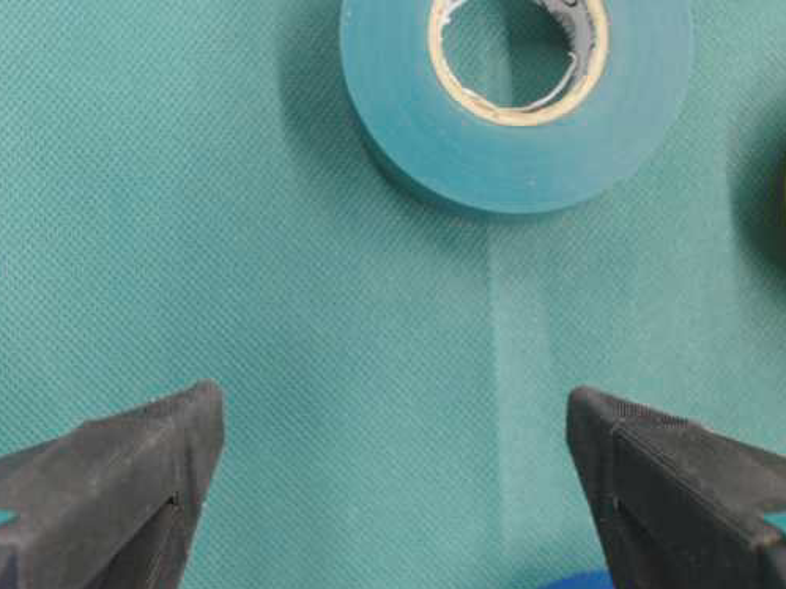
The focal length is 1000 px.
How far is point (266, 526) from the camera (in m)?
0.219
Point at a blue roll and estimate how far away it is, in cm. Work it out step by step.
Position in the image: (545, 156)
Edge pixels: (355, 107), (679, 107)
Apparent size = 679 - 355 = 324 px
True size ≈ 6.7 cm
Depth = focal length * true size / apparent size = 1000 * 6.7 / 324 = 20.7 cm
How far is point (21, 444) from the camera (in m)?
0.216
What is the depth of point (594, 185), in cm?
20.6
